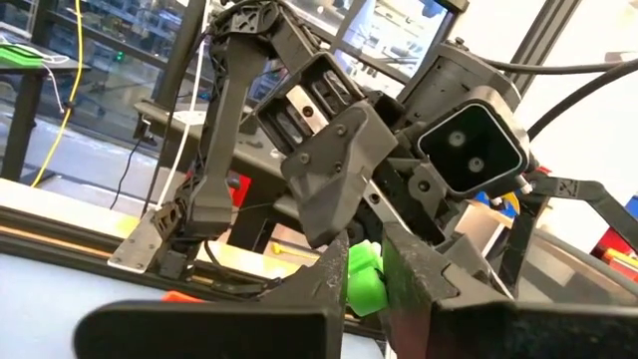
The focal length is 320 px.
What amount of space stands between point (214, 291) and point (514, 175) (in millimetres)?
439

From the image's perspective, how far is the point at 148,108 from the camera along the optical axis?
77.2cm

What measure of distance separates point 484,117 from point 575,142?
2.923 meters

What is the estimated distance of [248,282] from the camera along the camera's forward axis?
54.0cm

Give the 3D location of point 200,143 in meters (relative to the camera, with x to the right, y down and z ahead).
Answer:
(-0.168, -0.055, 0.446)

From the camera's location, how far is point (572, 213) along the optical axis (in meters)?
2.100

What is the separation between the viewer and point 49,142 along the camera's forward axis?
213.1 centimetres

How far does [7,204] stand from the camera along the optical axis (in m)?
0.465

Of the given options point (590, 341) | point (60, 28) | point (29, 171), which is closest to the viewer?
point (590, 341)

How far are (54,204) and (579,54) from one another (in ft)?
10.412

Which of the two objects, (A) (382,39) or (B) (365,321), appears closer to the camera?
(B) (365,321)

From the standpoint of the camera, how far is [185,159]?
760 mm

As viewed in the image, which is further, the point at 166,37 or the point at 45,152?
the point at 166,37

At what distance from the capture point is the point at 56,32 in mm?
2293

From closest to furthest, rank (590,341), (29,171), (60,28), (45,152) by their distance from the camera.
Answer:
(590,341), (29,171), (45,152), (60,28)

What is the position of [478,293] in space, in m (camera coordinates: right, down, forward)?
(0.030, 0.021, 0.061)

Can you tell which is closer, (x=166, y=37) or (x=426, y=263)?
(x=426, y=263)

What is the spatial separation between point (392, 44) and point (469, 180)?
281.9cm

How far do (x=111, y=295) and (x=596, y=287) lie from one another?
1292 millimetres

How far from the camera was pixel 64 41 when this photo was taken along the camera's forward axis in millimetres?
2323

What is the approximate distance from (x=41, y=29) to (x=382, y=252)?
10.309ft

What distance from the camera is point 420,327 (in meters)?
0.062

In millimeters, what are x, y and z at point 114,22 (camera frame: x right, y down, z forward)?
(-1549, -1196, 2380)
